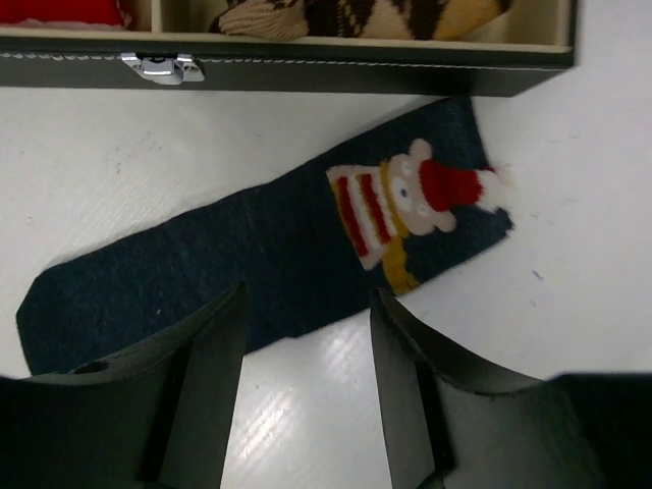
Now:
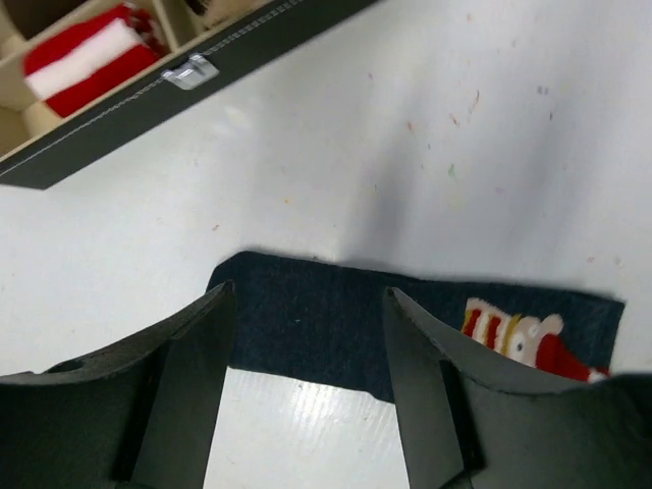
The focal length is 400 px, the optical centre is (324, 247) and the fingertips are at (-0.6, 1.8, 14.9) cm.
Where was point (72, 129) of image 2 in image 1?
out of view
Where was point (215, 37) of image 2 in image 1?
[223, 45]
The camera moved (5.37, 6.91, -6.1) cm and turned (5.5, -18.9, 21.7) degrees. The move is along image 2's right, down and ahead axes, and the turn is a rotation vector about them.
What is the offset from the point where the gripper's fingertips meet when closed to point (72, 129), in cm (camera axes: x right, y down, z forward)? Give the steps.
In image 1: out of view, so can't triangulate
Depth ~ 25.9 cm
Right of the camera ~ -16.5 cm
Down from the camera ~ -7.7 cm
From the fingertips = (right, down, depth) - fingertips = (-16.5, -7.7, 25.9) - (-0.6, 1.8, 14.9) = (-15.9, -9.5, 11.0) cm
Between the fingers? no
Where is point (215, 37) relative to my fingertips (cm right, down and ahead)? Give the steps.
In image 1: (223, 45)
Lens distortion: small
Without the rotation = (223, 45) rotated by (-5.5, 18.9, -21.7) degrees = (301, 122)
Shift in x = 301 - 215 = 86 px
Pixels from centre = 301 - 324 = -23 px
Depth = (focal length * move right - pixels from centre * move ahead) / shift = (400 * 5.37 - (-23) * (-6.1)) / 86 = (2148 - 140.3) / 86 = 2007.7 / 86 = 23.3 cm
Right of the camera ~ -6.5 cm
Down from the camera ~ -12.3 cm
From the fingertips = (right, down, depth) - fingertips = (-6.5, -12.3, 23.3) - (-0.6, 1.8, 14.9) = (-5.9, -14.1, 8.4) cm
Between the fingers? no
